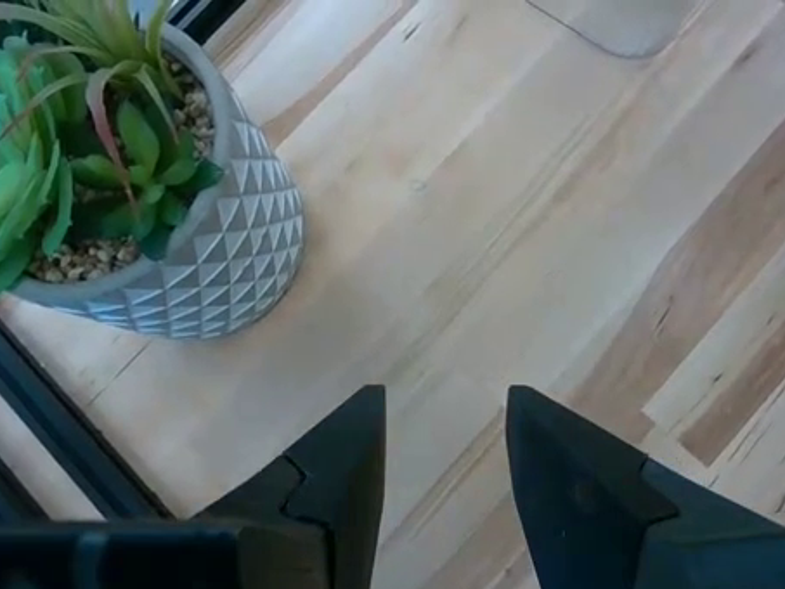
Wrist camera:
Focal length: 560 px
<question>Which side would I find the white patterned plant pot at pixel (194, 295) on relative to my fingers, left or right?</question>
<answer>Left</answer>
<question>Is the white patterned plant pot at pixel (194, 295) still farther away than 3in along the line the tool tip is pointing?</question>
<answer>Yes</answer>
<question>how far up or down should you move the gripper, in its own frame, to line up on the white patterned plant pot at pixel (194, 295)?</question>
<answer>Down by 0.9in</answer>
